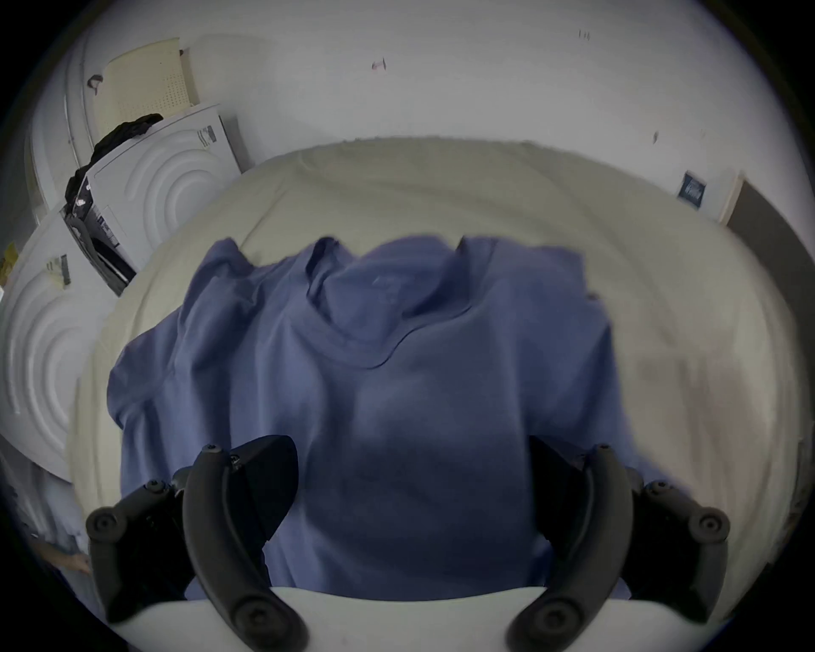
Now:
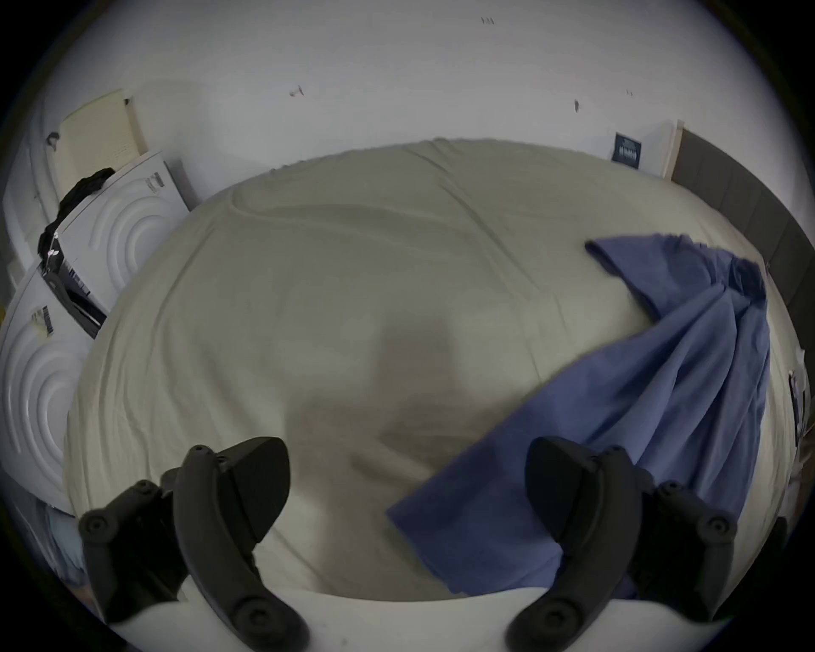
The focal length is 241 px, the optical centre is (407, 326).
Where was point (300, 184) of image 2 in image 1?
[399, 160]
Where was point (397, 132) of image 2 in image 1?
[483, 126]
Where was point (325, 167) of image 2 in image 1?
[419, 148]
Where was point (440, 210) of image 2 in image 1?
[593, 234]
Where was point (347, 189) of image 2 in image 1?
[471, 179]
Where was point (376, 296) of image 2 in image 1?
hidden
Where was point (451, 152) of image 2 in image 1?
[553, 161]
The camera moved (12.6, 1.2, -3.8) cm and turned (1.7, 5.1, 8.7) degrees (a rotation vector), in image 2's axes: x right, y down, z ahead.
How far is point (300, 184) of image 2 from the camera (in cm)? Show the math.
In image 1: (399, 160)
Lens distortion: too large to triangulate
Estimated depth ≈ 40.6 cm
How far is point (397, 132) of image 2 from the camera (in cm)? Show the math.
In image 1: (483, 126)
Lens distortion: too large to triangulate
Estimated depth ≈ 64.2 cm
